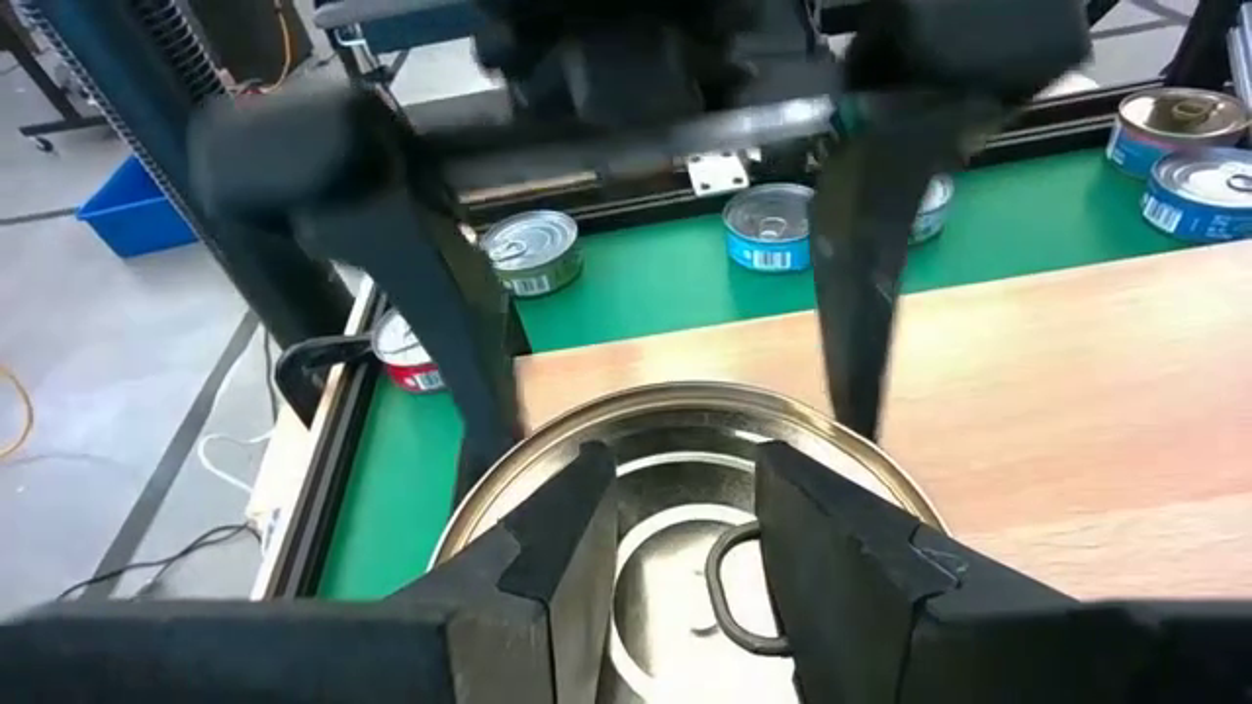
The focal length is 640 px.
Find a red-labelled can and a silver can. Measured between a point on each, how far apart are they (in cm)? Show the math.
Red-labelled can: at (405, 360), depth ≈ 39.8 cm
Silver can: at (529, 245), depth ≈ 47.0 cm
Offset across the image ≈ 10.8 cm
Depth offset = 47.0 − 39.8 = 7.2 cm
Straight-line distance = √(offset across the image² + depth offset²) = √(10.8² + 7.2²) = 13.0 cm
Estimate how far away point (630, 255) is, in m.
0.48
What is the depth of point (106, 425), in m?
1.59
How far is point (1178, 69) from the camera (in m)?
0.53
